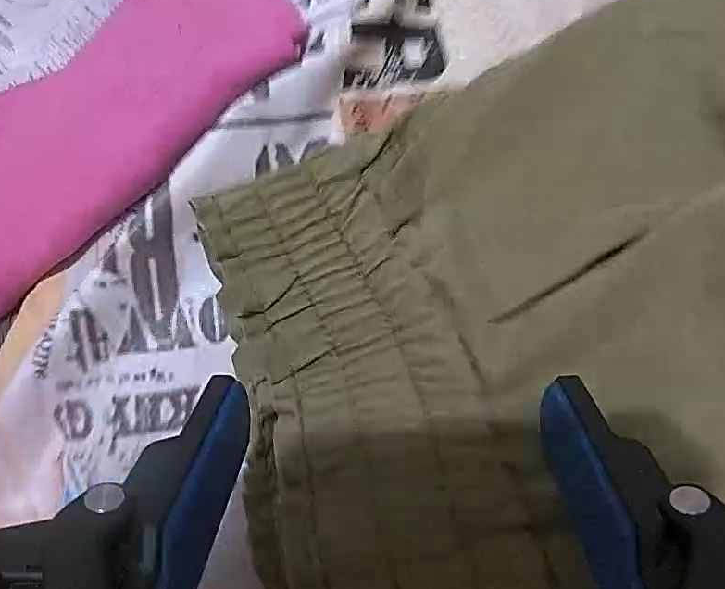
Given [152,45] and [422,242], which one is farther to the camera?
[152,45]

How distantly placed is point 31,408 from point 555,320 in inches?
6.39

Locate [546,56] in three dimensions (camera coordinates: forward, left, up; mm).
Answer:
(178, -64, 82)

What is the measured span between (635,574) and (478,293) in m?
0.09

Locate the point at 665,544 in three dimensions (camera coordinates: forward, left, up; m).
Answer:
(0.067, -0.042, -0.037)

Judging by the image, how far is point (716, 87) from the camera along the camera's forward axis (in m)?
0.16

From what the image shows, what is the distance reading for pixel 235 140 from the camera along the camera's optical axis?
0.18 metres

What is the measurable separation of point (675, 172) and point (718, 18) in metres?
0.08

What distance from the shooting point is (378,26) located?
0.20 m

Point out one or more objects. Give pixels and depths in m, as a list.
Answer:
- olive pants (715, 238): 0.129 m
- pink garment (85, 127): 0.210 m

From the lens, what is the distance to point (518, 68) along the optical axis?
0.18m

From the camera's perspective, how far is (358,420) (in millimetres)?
130

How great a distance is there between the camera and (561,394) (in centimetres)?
9.9

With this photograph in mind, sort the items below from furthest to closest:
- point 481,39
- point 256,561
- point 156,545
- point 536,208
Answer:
point 481,39, point 536,208, point 256,561, point 156,545

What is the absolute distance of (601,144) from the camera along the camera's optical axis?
0.524ft

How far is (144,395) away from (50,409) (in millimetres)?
36

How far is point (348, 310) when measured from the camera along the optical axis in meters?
0.15

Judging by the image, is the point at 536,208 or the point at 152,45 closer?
the point at 536,208
